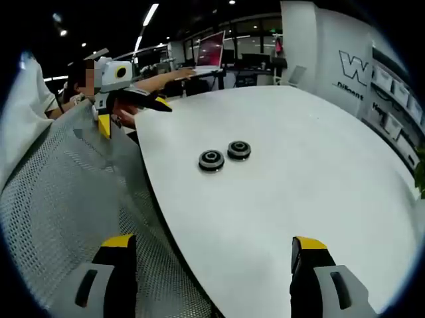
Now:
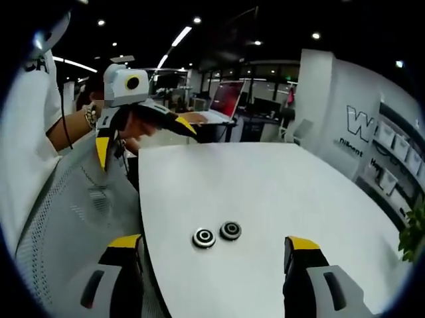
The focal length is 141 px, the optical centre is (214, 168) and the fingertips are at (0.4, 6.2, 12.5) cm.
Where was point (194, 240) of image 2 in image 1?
[200, 163]
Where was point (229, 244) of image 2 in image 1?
[239, 164]
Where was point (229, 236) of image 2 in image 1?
[238, 154]
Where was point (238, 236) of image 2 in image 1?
[248, 153]
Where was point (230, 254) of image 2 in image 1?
[240, 175]
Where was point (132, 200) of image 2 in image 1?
[133, 153]
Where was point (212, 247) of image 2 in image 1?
[220, 168]
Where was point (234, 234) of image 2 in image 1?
[243, 151]
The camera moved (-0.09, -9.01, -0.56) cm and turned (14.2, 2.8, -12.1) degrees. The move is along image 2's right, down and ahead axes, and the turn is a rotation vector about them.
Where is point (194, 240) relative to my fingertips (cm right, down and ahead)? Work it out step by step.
In image 1: (200, 163)
Lens distortion: too large to triangulate
Depth ≈ 23.7 cm
Right of the camera ≈ -3.8 cm
Down from the camera ≈ 13.4 cm
From the fingertips = (right, down, depth) - fingertips = (-3.8, 13.4, 23.7) - (0.4, 6.2, 12.5) = (-4.2, 7.2, 11.2) cm
Is that point where the fingertips would close? no
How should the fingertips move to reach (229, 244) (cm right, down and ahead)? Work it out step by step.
In image 1: (239, 164)
Lens distortion: too large to triangulate
Depth ≈ 25.1 cm
Right of the camera ≈ 3.0 cm
Down from the camera ≈ 15.2 cm
From the fingertips = (right, down, depth) - fingertips = (3.0, 15.2, 25.1) - (0.4, 6.2, 12.5) = (2.6, 9.0, 12.6) cm
Is that point where the fingertips would close? no
